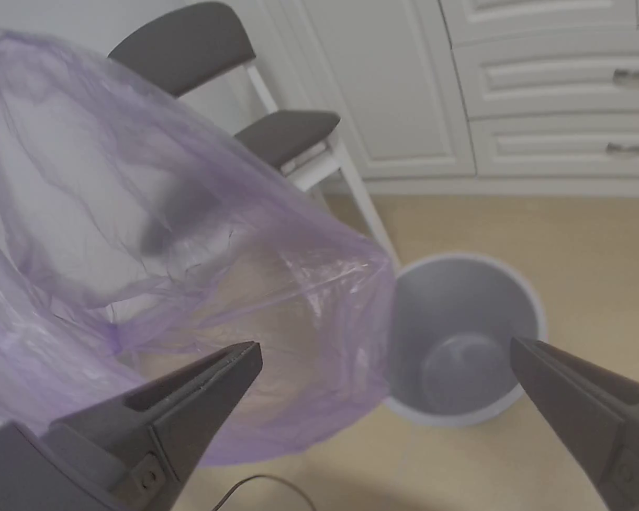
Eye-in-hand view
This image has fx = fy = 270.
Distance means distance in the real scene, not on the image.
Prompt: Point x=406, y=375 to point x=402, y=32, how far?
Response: approx 70.5 cm

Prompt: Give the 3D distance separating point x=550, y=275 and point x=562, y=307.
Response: Approximately 8.1 cm.

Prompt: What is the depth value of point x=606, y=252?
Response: Looks like 39.0 cm.

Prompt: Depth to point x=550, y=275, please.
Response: Roughly 45.3 cm from the viewpoint.

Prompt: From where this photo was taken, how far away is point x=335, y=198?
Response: I'd estimate 107.8 cm.

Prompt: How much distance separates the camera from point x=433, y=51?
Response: The camera is 45.5 cm from point x=433, y=51.

